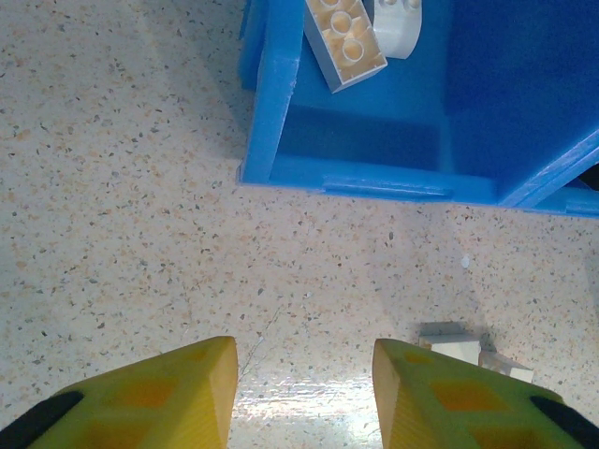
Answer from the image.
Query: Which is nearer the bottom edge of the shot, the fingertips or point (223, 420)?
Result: Point (223, 420).
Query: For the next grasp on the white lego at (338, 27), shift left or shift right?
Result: Right.
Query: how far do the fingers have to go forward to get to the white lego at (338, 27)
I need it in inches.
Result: 6.6 in.
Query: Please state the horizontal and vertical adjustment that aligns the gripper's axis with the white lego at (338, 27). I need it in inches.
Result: Right by 0.7 in, up by 3.1 in.
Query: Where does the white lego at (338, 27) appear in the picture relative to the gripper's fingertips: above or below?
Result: Above.
